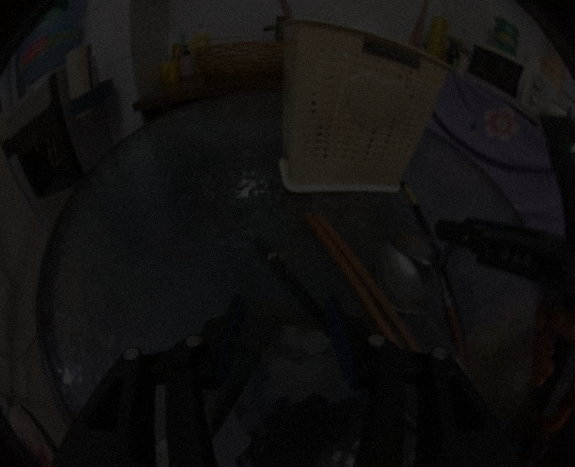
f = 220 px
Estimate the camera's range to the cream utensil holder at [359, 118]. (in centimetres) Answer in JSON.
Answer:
{"estimate_cm": 15.3}
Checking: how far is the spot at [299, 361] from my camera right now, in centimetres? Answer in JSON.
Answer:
{"estimate_cm": 11.3}
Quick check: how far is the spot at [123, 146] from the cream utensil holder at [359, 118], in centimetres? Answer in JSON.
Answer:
{"estimate_cm": 36.8}
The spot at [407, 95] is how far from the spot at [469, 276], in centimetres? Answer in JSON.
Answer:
{"estimate_cm": 17.5}
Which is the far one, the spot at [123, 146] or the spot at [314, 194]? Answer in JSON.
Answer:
{"estimate": "spot at [123, 146]"}
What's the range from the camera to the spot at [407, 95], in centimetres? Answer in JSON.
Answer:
{"estimate_cm": 13.5}
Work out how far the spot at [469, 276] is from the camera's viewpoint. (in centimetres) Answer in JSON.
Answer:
{"estimate_cm": 15.8}
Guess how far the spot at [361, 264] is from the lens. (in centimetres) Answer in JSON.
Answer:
{"estimate_cm": 15.3}
